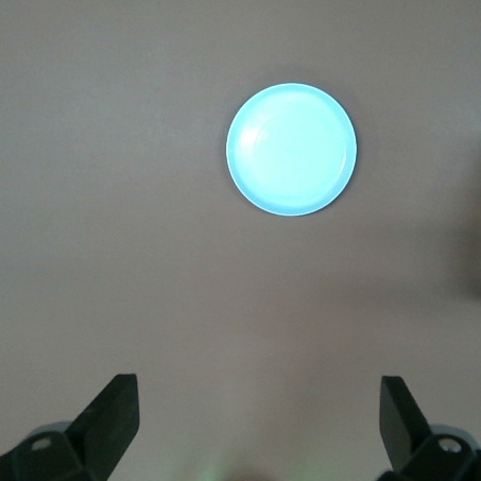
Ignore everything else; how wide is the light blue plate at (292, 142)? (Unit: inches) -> About 7.3 inches.
